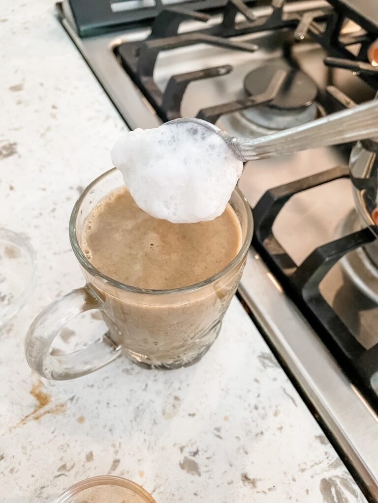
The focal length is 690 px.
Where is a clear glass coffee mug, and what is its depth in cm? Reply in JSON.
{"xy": [134, 307], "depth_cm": 32.0}
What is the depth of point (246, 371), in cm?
35.9
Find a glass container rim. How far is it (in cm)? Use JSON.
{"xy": [150, 291], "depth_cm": 30.2}
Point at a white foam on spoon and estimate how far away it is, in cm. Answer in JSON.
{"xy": [177, 171], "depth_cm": 30.3}
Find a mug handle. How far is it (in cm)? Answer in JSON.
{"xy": [53, 328], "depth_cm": 31.4}
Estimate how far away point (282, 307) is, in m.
0.375
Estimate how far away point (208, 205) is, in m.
0.305
